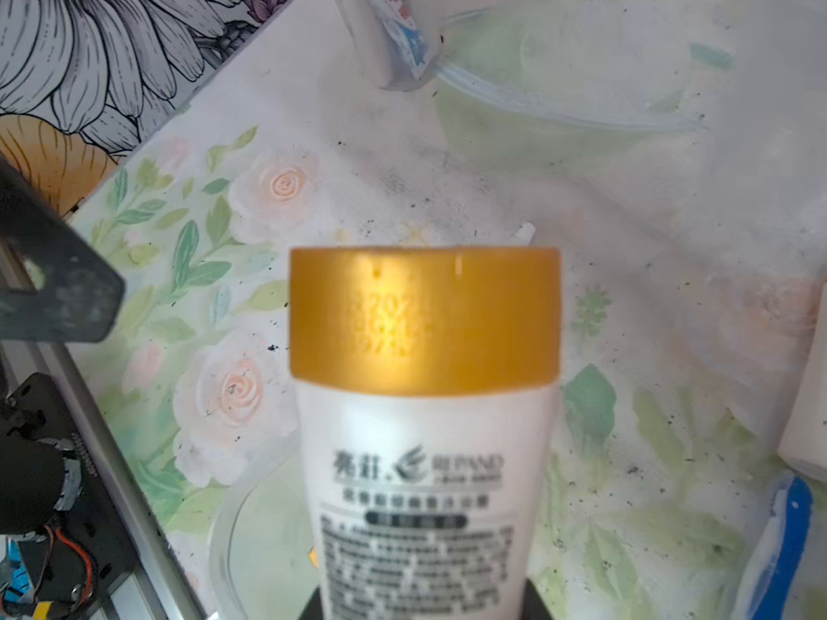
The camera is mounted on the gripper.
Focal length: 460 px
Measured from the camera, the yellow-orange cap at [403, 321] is 0.060 meters away.
